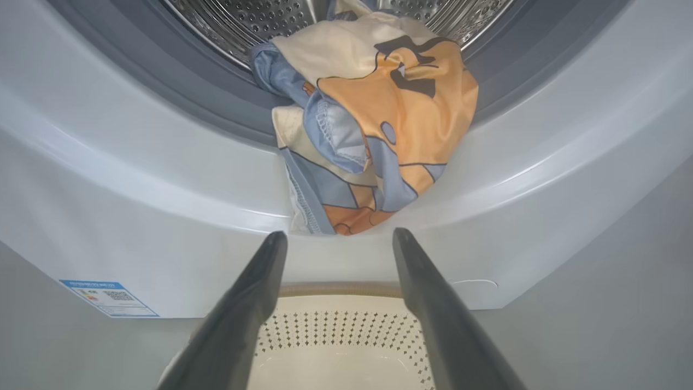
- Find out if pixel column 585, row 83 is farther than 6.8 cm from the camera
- Yes.
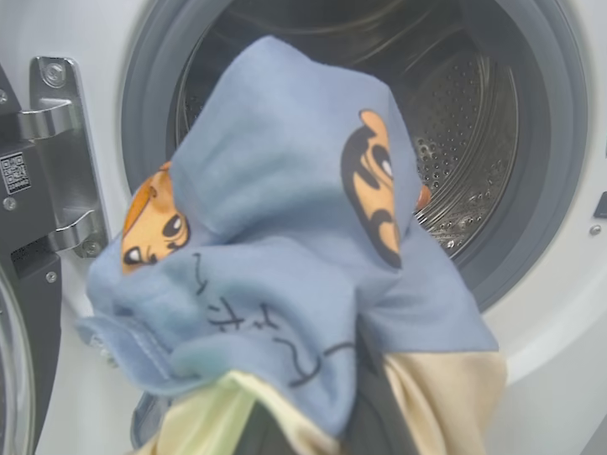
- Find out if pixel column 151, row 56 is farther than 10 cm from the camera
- Yes.
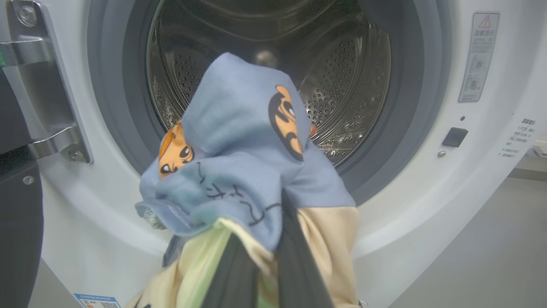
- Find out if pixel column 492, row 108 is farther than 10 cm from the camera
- Yes.
